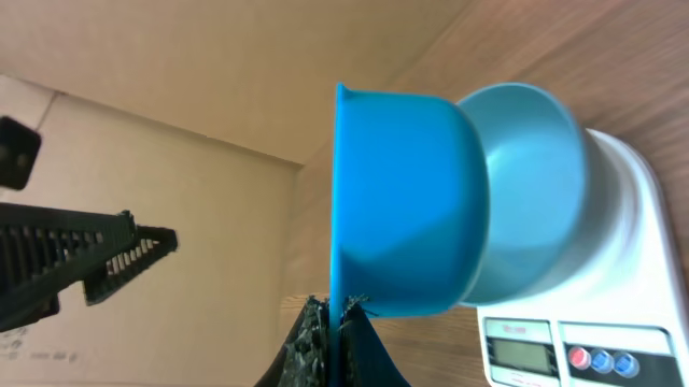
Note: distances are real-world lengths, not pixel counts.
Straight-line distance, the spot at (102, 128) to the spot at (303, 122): 45.6 cm.
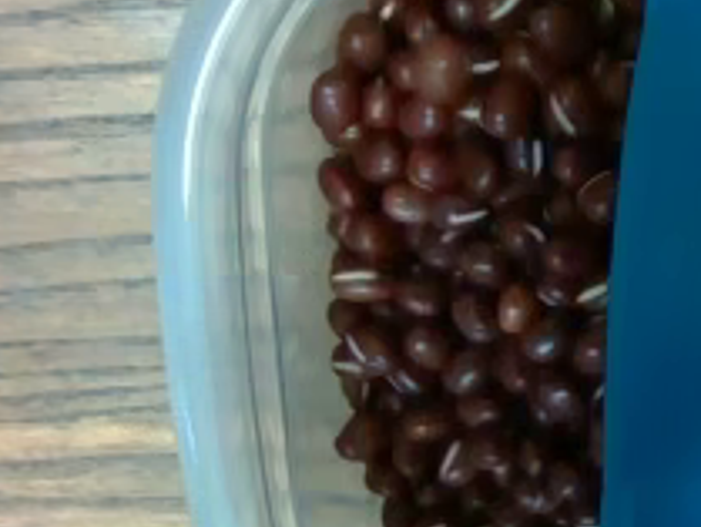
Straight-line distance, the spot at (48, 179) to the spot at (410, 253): 7.3 cm.
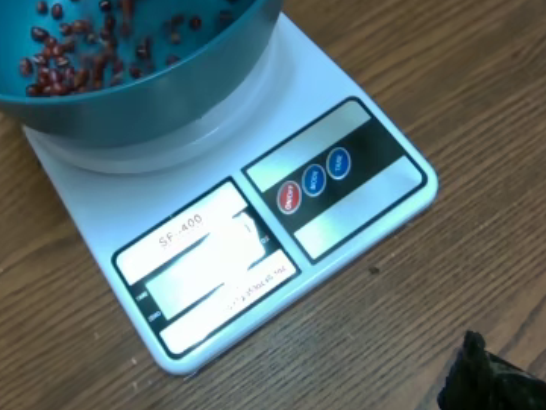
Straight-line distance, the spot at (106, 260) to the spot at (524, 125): 21.6 cm.
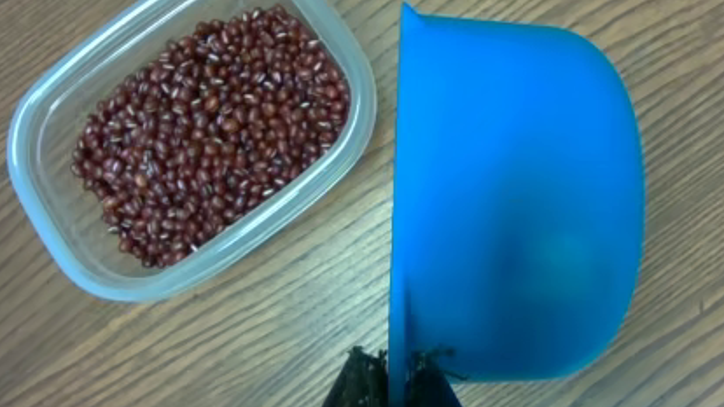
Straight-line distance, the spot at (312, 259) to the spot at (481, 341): 22.1 cm.
